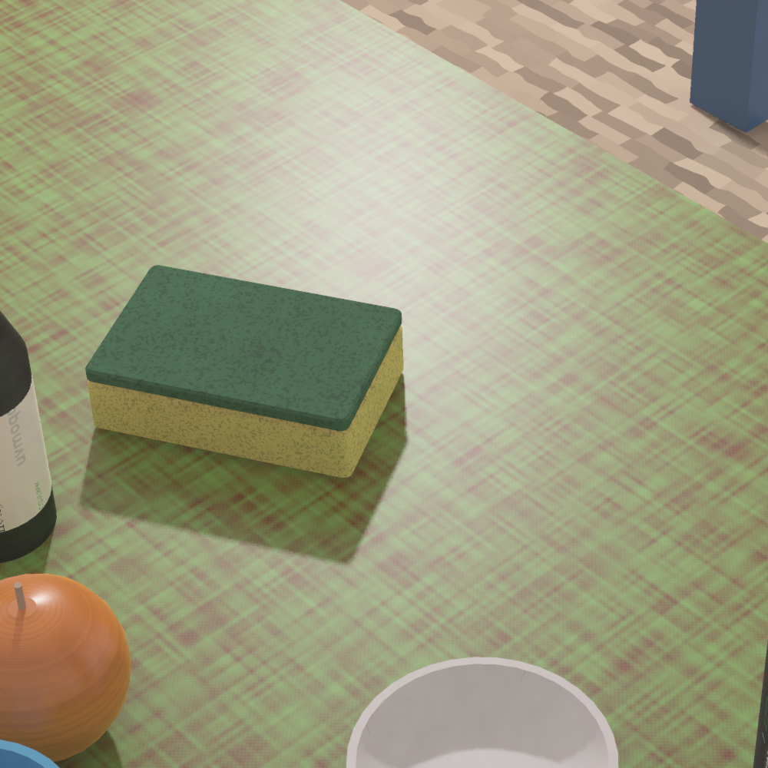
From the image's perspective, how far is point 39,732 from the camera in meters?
0.698

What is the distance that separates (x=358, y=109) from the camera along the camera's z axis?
39.69 inches

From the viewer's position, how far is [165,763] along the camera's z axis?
72.8cm

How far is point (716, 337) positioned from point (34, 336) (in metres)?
0.271

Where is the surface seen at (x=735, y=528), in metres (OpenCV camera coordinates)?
(0.126, 0.051, 0.800)

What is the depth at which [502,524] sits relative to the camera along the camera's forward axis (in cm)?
80.5

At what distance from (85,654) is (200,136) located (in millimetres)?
354

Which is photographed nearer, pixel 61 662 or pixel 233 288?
pixel 61 662

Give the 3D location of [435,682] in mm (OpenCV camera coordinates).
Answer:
(17, 97, 730)

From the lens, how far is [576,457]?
0.831m

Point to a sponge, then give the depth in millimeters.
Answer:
(247, 370), 828 millimeters

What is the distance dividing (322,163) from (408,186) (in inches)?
1.64

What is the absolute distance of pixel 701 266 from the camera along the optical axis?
91.4 cm

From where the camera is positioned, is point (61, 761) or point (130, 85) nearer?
point (61, 761)

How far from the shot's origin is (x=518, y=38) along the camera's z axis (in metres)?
2.270

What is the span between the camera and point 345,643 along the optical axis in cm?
76.5

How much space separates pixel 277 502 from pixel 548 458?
0.102 metres
